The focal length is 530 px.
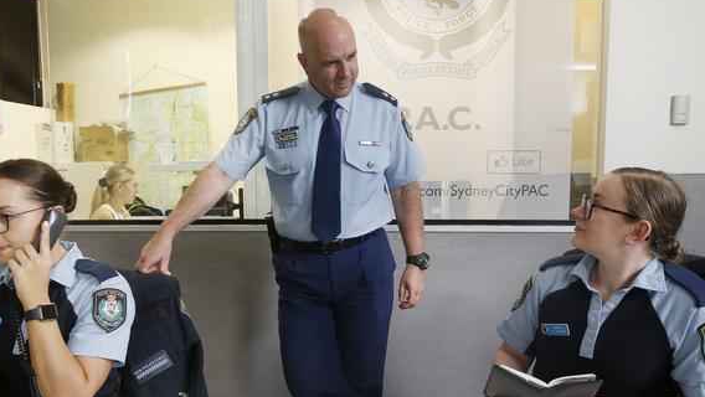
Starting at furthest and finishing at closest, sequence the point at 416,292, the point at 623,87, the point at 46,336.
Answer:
the point at 623,87
the point at 416,292
the point at 46,336

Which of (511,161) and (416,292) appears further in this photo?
(511,161)

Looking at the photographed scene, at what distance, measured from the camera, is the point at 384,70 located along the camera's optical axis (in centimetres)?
267

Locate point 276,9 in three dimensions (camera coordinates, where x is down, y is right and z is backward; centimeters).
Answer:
(-94, -38, -267)

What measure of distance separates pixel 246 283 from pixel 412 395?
1.01m

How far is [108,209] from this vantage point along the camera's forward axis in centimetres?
276

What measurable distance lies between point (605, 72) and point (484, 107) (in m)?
0.58

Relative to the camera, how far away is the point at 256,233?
2622 millimetres

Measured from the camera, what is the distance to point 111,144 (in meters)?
2.85

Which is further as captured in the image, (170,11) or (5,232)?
(170,11)

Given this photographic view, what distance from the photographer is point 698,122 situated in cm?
260

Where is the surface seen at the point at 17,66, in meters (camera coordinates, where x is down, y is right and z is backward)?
(-1.03, -2.60, -4.09)

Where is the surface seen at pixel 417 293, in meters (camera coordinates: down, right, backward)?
(0.36, 0.25, -2.03)

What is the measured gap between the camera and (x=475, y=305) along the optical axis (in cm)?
265

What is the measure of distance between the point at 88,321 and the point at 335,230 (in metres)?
0.91

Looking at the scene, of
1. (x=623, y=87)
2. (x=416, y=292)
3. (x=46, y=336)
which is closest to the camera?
(x=46, y=336)

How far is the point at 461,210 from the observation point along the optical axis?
2696 mm

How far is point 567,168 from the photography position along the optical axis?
269cm

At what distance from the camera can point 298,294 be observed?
6.46 feet

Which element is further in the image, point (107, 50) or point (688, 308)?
point (107, 50)

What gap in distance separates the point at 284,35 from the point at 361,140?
3.14 feet

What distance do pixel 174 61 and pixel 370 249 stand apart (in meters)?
1.57

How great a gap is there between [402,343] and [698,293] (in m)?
1.64
